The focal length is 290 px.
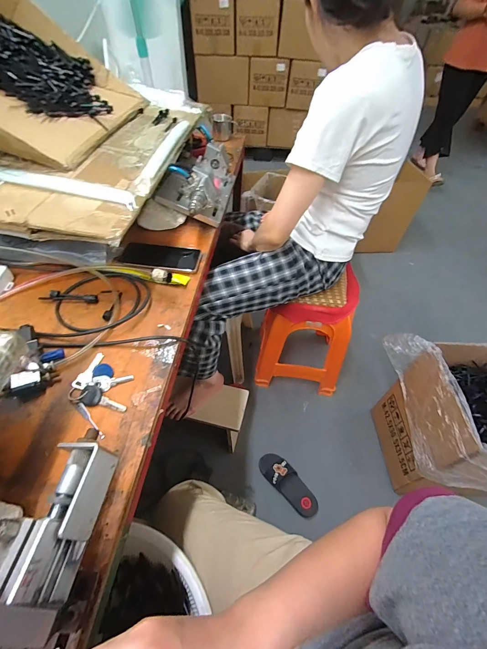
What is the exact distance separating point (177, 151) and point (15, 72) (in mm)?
400

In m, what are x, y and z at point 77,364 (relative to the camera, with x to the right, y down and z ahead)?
(-0.253, 0.062, 0.437)

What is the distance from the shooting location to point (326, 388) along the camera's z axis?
1203 mm

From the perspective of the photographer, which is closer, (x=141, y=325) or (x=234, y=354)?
(x=141, y=325)

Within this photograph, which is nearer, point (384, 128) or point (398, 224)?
point (384, 128)

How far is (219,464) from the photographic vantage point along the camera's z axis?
1.001 metres

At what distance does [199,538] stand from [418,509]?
1.189 feet

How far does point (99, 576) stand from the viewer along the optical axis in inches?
11.42

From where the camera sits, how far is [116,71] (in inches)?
70.01

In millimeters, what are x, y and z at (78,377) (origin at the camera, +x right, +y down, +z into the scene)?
(-245, 78, 424)

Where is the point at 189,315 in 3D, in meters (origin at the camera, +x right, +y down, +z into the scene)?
(-0.101, -0.017, 0.529)

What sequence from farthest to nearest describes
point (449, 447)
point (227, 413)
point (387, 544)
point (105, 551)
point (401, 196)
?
point (401, 196)
point (227, 413)
point (449, 447)
point (105, 551)
point (387, 544)

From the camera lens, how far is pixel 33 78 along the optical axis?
2.137 feet

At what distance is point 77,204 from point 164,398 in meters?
0.366

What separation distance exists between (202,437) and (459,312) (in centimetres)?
168.2

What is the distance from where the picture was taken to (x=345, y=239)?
73.0 centimetres

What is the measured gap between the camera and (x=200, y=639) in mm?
181

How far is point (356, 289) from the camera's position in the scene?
95.1 cm

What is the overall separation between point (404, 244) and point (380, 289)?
0.371 m

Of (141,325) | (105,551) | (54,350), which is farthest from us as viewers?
(141,325)

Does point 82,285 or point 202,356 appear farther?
point 202,356

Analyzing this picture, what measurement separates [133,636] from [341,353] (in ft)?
3.119

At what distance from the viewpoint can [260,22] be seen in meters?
2.046
